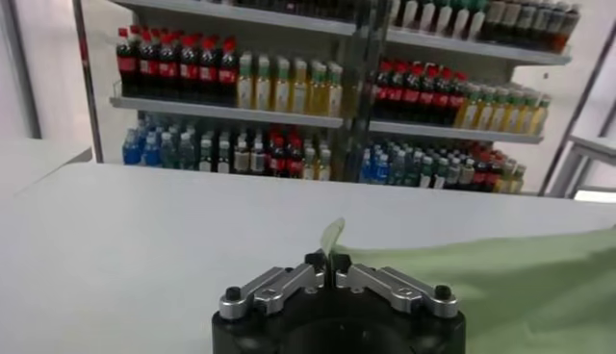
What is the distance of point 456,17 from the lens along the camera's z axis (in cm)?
127.3

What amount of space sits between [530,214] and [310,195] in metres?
0.38

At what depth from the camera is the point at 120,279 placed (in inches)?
11.21

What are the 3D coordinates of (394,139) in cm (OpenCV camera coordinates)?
(43.9, -22.0, 162.0)

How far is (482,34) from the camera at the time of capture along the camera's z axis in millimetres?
1328

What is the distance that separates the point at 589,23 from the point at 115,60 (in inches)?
77.07

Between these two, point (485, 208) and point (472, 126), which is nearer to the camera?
point (485, 208)

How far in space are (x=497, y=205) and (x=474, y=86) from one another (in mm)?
1037

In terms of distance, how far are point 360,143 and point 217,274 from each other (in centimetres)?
103.6

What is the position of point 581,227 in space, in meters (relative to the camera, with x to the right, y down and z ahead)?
(0.445, 0.074, 0.511)

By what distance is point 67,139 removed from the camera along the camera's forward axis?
1911 mm

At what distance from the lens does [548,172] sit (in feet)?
4.83

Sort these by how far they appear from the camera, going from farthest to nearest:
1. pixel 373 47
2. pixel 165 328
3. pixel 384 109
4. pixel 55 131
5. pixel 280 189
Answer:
pixel 55 131 → pixel 384 109 → pixel 373 47 → pixel 280 189 → pixel 165 328

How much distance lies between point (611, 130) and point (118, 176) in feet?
9.85

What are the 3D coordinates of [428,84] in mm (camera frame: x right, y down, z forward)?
(513, -417, 1345)

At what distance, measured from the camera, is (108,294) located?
0.878ft

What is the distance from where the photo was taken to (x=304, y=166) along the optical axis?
1388mm

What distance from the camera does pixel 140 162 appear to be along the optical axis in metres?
1.29

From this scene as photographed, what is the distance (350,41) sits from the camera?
1.25 m

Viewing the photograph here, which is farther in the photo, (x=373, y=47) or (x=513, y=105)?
(x=513, y=105)

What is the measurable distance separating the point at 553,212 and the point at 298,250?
481mm

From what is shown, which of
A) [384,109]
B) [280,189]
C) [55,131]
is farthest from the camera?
[55,131]

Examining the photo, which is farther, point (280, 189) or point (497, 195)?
point (497, 195)
